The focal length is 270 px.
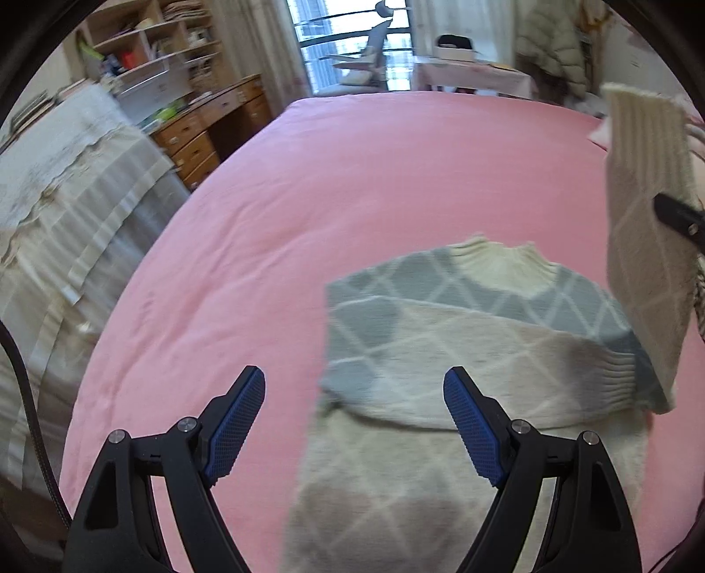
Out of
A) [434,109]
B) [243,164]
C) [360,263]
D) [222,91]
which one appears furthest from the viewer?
[222,91]

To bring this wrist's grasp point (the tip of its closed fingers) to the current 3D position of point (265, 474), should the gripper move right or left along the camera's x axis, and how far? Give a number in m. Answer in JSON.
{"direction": "left", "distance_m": 0.088}

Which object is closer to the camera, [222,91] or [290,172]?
[290,172]

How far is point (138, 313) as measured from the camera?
0.378 m

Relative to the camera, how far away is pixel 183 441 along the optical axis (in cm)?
6.2

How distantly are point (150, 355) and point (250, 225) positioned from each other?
29.1 centimetres

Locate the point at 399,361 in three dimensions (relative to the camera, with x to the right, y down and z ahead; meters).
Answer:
(0.052, 0.066, 0.280)

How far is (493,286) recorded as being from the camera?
308 millimetres

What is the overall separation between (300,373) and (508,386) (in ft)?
0.756

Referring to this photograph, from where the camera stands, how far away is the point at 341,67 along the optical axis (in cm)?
114.8

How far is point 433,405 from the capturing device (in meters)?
0.247

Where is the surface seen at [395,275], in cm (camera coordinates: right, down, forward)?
(5.8, -3.0, 34.3)

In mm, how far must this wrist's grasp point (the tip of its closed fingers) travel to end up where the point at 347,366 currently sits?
158

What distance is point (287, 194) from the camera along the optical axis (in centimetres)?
50.4

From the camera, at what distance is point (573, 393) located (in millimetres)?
211

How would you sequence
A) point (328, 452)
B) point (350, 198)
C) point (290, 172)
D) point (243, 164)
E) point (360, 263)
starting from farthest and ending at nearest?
point (243, 164), point (290, 172), point (350, 198), point (360, 263), point (328, 452)

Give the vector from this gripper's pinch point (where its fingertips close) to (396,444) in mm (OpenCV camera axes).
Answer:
(44, 106, 101)

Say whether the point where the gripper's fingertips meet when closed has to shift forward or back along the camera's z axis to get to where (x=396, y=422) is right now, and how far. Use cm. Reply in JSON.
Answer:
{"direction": "forward", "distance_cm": 11.3}

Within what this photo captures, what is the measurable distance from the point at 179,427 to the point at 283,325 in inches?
10.64

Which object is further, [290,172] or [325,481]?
[290,172]

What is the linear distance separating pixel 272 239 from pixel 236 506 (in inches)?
15.50

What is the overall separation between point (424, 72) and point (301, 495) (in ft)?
5.490

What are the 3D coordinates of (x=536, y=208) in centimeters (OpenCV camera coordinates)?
(34.2, -16.7, 39.1)

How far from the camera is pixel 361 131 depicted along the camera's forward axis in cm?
65.7

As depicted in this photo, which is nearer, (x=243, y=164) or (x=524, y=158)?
(x=524, y=158)

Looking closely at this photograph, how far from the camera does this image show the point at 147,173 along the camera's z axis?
800 millimetres

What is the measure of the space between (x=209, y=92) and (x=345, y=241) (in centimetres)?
199.7
